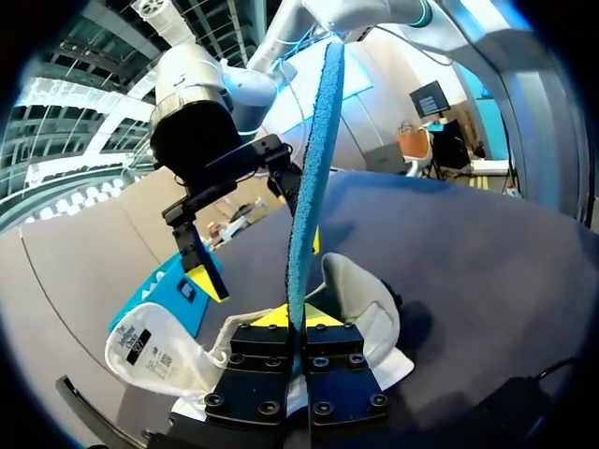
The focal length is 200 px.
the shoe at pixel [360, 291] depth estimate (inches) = 4.7
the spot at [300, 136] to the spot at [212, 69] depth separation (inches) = 68.3
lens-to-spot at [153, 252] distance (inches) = 74.4
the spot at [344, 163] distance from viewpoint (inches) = 80.2
